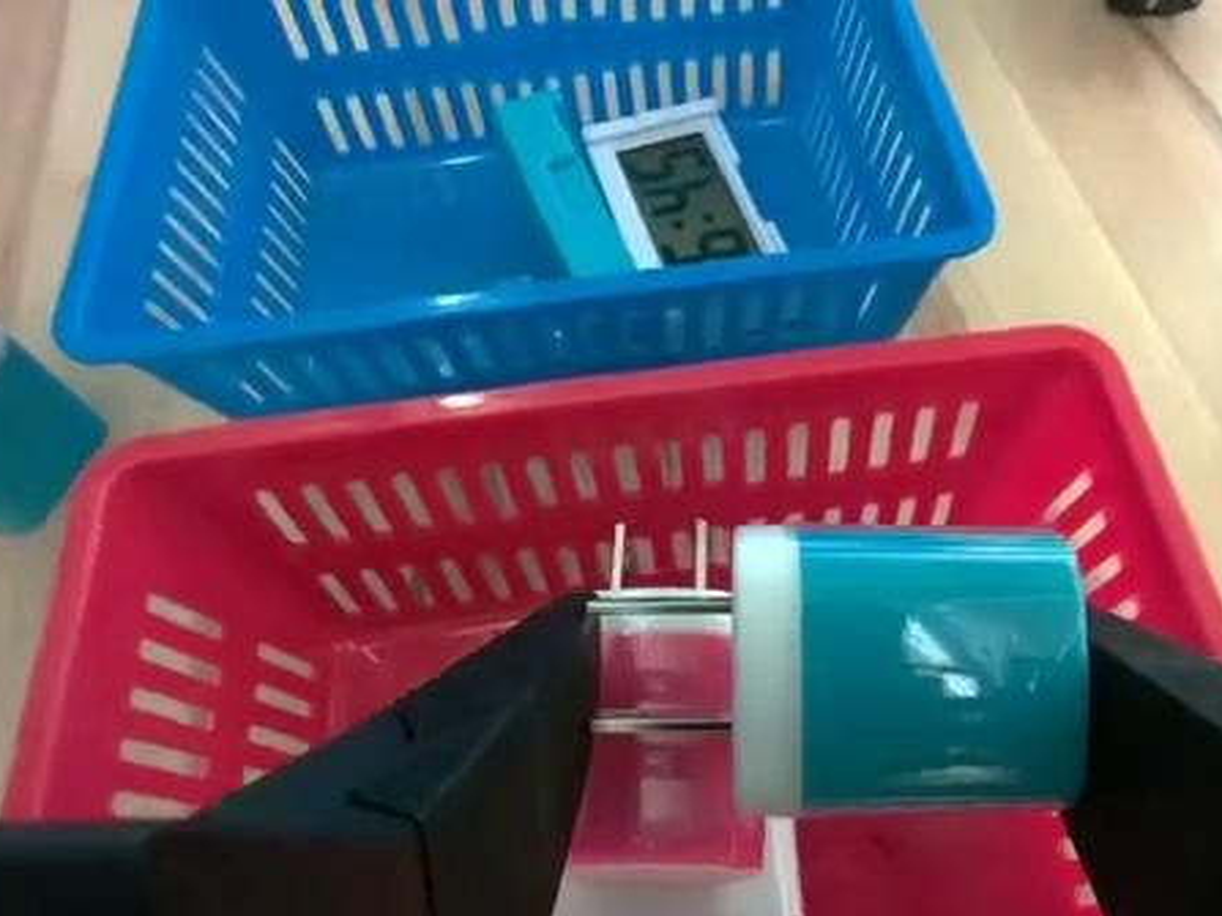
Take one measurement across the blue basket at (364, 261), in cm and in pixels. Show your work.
Real size: about 15.4 cm
Edges: (86, 207), (993, 207)
Apparent size = 993 - 86 = 907 px
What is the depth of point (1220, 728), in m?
0.070
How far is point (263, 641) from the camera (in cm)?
15.2
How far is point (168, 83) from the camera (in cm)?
17.7
